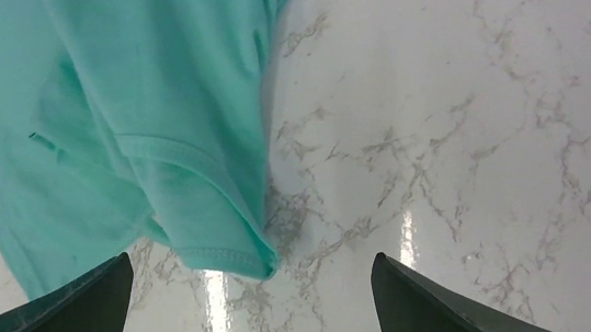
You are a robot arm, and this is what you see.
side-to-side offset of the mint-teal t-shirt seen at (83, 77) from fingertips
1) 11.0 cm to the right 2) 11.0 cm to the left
2
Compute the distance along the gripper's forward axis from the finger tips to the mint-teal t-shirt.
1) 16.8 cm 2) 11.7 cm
1
